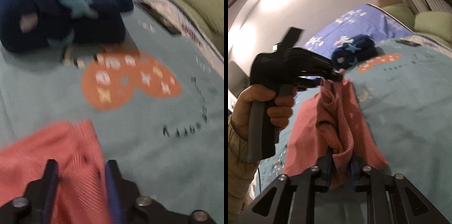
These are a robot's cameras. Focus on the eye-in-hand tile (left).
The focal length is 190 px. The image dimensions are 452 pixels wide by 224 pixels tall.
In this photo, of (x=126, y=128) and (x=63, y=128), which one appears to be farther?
(x=126, y=128)

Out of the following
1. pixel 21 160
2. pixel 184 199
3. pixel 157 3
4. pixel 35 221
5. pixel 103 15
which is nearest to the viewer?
pixel 35 221

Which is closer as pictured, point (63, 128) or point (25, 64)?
point (63, 128)

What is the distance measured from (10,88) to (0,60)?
0.060m

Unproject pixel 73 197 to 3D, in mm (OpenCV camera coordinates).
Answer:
(-28, 66, 136)

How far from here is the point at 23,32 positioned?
223 mm

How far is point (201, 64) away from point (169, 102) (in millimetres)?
197

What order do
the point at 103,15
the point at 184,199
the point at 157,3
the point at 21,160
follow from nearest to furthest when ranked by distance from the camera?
the point at 21,160, the point at 184,199, the point at 103,15, the point at 157,3

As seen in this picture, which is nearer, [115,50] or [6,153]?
[6,153]

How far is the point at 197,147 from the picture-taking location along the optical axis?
9.62 inches

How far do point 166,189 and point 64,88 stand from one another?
16.8cm

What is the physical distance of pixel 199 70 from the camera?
0.374 m

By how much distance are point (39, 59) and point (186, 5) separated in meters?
0.817

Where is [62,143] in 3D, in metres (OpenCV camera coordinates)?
(-0.045, 0.029, 0.170)

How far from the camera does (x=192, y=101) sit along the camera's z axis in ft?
0.986

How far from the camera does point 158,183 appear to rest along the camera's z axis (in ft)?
0.652

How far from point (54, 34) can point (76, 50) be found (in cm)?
4.0

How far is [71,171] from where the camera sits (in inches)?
5.77

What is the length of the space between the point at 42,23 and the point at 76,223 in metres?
0.238

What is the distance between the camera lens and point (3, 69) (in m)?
0.218

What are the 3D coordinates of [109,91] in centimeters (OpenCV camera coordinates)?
(-0.2, -2.6, 24.3)

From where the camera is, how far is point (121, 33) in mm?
290

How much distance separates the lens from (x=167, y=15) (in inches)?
21.04
